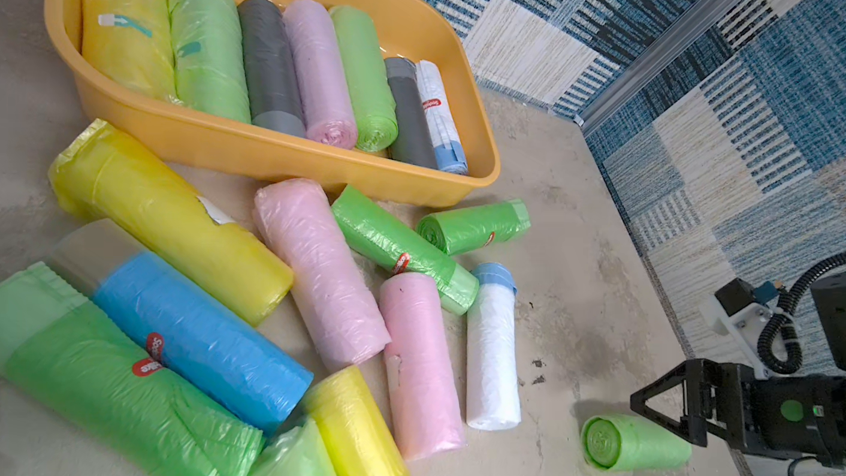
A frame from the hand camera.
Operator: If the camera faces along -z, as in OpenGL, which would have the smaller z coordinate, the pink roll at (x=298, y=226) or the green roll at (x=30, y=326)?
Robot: the pink roll
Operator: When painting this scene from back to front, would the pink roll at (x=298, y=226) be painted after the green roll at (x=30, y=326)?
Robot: no
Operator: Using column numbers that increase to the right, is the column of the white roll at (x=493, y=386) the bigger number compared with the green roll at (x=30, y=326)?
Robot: yes
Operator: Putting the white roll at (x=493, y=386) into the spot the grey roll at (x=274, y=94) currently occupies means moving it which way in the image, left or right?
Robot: left
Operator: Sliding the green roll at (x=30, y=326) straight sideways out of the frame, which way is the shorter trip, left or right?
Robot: left
